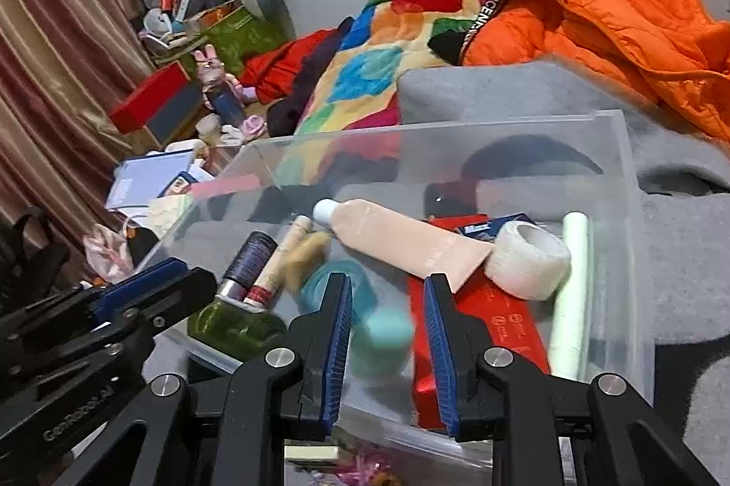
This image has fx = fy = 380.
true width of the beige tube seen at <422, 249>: 1.2 in
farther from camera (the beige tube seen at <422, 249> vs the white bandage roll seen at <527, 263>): the beige tube
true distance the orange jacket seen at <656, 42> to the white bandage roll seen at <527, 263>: 12.1 in
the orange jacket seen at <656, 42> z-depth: 11.3 in
